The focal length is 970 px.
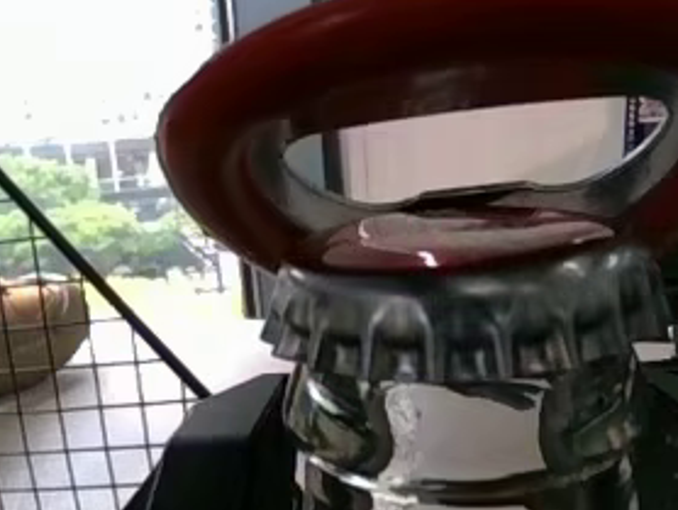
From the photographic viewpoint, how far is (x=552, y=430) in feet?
0.236

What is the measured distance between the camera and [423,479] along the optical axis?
0.072m

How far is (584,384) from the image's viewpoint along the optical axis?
0.072 metres

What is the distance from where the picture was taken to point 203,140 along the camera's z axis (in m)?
0.066

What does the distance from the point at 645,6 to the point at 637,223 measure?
2.2 cm

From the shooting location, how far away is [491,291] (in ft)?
0.223

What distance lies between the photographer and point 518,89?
64 millimetres

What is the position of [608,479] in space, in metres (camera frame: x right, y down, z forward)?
(0.021, 0.018, 0.074)

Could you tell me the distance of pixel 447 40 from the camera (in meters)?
0.058

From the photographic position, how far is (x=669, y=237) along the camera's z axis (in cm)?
7.4

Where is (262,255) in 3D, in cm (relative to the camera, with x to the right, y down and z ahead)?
(-0.6, 0.0, 7.7)

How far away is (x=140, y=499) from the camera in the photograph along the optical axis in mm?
71

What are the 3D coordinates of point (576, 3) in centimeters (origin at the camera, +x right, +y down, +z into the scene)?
(1.4, -1.4, 5.6)
